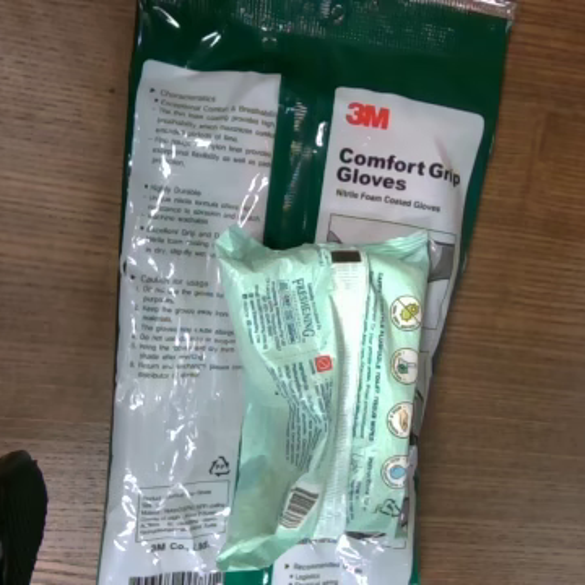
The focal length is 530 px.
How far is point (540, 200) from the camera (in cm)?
22.6
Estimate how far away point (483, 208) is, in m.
0.224
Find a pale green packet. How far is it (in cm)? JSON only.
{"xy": [322, 298], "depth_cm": 18.0}
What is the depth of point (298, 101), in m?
0.194
